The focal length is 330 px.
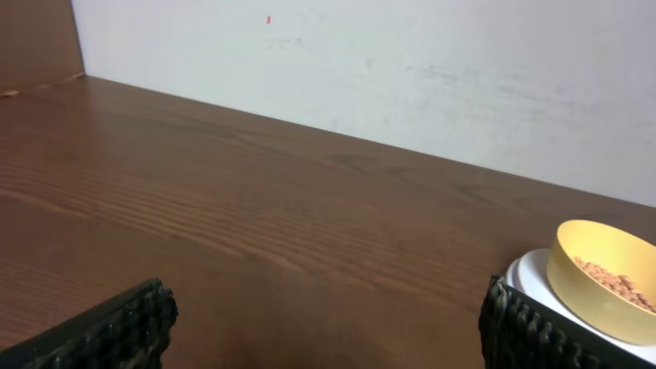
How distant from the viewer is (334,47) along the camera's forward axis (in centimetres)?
54.4

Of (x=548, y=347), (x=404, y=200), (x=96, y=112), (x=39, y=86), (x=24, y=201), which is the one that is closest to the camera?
(x=548, y=347)

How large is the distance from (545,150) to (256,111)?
521 millimetres

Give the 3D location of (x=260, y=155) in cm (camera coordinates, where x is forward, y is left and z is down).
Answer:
(49.3, 10.4, -4.4)

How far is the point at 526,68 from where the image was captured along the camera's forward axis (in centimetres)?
51.9

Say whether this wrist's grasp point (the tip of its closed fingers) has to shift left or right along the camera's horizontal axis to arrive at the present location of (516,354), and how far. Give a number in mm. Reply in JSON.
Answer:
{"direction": "right", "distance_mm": 47}

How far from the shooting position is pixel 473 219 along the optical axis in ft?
1.494

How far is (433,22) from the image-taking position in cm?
50.6

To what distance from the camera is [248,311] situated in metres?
0.272

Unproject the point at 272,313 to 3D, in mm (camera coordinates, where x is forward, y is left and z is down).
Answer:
(275, 49, 106)

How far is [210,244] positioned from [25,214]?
0.174 meters

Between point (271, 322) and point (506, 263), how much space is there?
0.928 feet

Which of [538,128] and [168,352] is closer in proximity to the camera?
[168,352]

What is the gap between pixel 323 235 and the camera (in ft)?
1.211

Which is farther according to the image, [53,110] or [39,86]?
[39,86]

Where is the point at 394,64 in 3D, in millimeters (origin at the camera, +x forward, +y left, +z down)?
(544, -103, -198)

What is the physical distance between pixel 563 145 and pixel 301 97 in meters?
0.462

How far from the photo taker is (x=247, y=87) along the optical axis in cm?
59.9

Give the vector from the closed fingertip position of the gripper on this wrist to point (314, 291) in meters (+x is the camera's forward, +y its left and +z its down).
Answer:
(0.207, 0.014, 0.063)

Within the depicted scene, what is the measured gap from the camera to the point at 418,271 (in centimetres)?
35.0

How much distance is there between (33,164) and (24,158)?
1.8 cm

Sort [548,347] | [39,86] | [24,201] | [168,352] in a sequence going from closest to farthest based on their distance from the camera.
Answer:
[548,347], [168,352], [24,201], [39,86]

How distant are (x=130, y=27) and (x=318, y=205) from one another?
0.477 metres

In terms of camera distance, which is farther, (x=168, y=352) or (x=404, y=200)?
(x=404, y=200)

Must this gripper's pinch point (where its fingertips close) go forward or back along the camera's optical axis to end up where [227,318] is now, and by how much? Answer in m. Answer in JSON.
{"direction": "forward", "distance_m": 0.168}

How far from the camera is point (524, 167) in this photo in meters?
0.601

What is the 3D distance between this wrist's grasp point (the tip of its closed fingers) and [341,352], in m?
0.189
